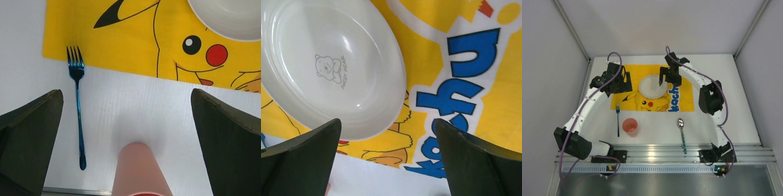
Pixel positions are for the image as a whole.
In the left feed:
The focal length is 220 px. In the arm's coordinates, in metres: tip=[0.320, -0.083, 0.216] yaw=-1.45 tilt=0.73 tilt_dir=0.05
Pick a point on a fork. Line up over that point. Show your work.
Fork: at (76, 100)
Spot straight below the gripper: (120, 60)
Error right in the image ≈ -0.070 m
Error up in the image ≈ -0.064 m
Image right, in the arm's axes = (cos(yaw), sin(yaw)) = (cos(-1.45), sin(-1.45)) = (0.121, -0.993)
Image up, in the arm's axes = (-sin(yaw), cos(yaw)) = (0.993, 0.121)
Move = error right × image right + error up × image up = -0.070 × (0.121, -0.993) + (-0.064) × (0.993, 0.121) = (-0.072, 0.062) m
Target = tip + move = (0.320, -0.083) + (-0.072, 0.062) = (0.248, -0.021) m
Length of the move = √((-0.072)² + 0.062²) = 0.095 m
Lined up already (within 0.02 m)? 0.095 ≥ 0.02, so no
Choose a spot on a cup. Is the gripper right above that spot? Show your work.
Cup: at (140, 175)
Spot straight below the gripper: (120, 60)
Error right in the image ≈ 0.022 m
Error up in the image ≈ -0.136 m
Image right, in the arm's axes = (cos(yaw), sin(yaw)) = (cos(-1.45), sin(-1.45)) = (0.121, -0.993)
Image up, in the arm's axes = (-sin(yaw), cos(yaw)) = (0.993, 0.121)
Move = error right × image right + error up × image up = 0.022 × (0.121, -0.993) + (-0.136) × (0.993, 0.121) = (-0.132, -0.038) m
Target = tip + move = (0.320, -0.083) + (-0.132, -0.038) = (0.188, -0.121) m
Length of the move = √((-0.132)² + (-0.038)²) = 0.137 m
Lined up (within 0.02 m)? 0.137 ≥ 0.02, so no
